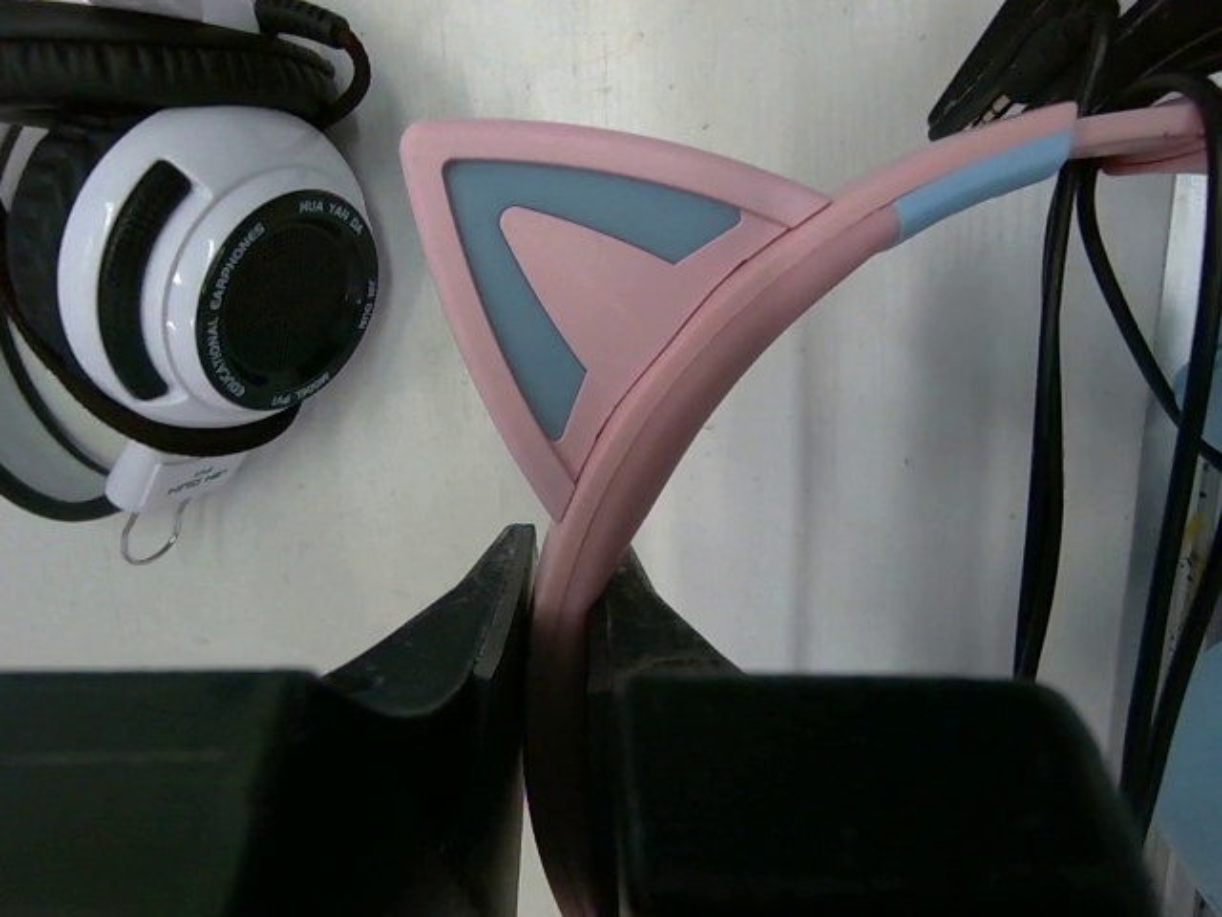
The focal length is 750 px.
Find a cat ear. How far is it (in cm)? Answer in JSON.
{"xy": [579, 239], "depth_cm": 9.5}
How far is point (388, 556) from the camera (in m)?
0.290
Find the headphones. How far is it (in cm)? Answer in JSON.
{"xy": [188, 253], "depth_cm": 18.2}
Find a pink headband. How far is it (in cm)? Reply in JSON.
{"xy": [617, 272], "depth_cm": 9.5}
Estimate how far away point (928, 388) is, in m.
0.239
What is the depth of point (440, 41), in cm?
24.3
